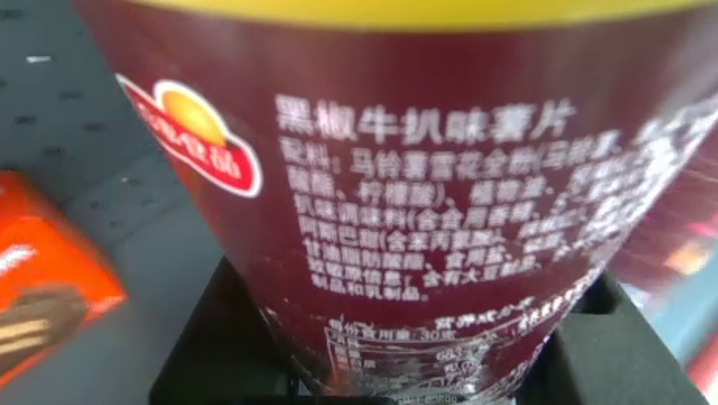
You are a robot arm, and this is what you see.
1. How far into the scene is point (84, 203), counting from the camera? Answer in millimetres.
The depth is 299 mm.
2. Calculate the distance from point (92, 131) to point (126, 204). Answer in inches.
~2.4 in
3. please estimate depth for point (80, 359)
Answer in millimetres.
About 293 mm.
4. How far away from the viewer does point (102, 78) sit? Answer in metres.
The depth is 0.261 m.
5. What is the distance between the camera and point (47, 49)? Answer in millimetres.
It's roughly 234 mm from the lens.
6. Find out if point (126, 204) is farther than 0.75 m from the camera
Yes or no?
no
